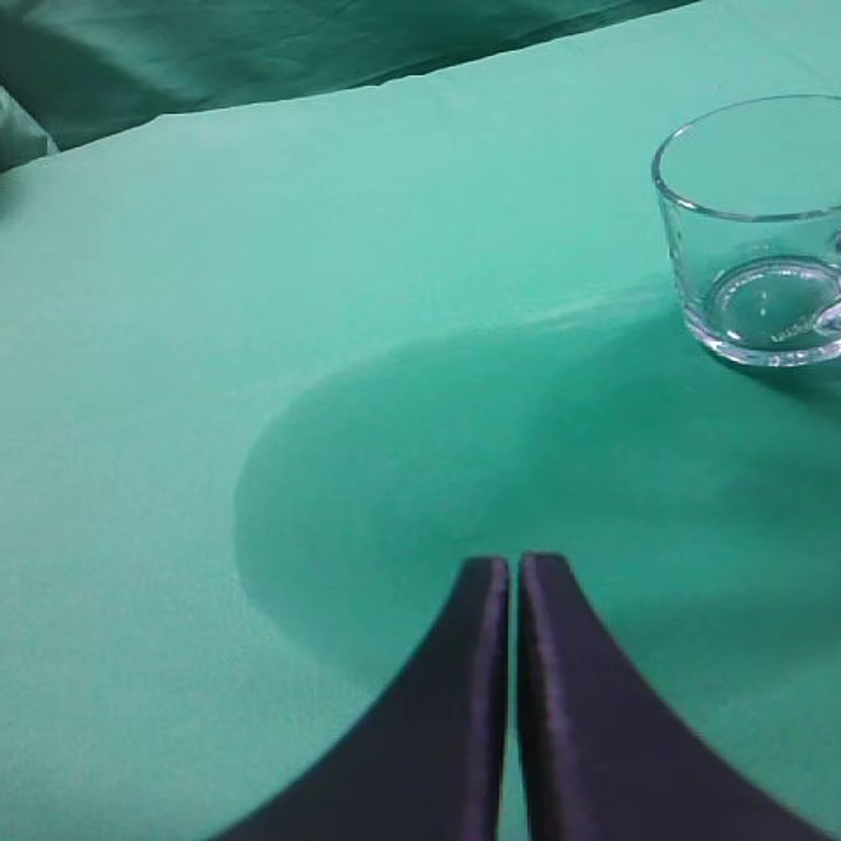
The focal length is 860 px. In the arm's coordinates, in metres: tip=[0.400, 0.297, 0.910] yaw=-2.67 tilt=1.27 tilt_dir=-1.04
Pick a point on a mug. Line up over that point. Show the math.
Mug: pixel (784, 228)
Spot straight below the gripper: below the picture
Error right in the picture ≈ 0.084 m
Error up in the picture ≈ 0.189 m
Picture right, in the arm's axes = (cos(yaw), sin(yaw)) = (cos(-2.67), sin(-2.67)) = (-0.891, -0.454)
Picture up, in the arm's axes = (-sin(yaw), cos(yaw)) = (0.454, -0.891)
Move = error right × picture right + error up × picture up = 0.084 × (-0.891, -0.454) + 0.189 × (0.454, -0.891) = (0.011, -0.207) m
New position = tip + move = (0.400, 0.297) + (0.011, -0.207) = (0.411, 0.090) m
Length of the move = √(0.011² + (-0.207)²) = 0.207 m
Lined up to begin with (within 0.02 m)? 0.207 ≥ 0.02, so no
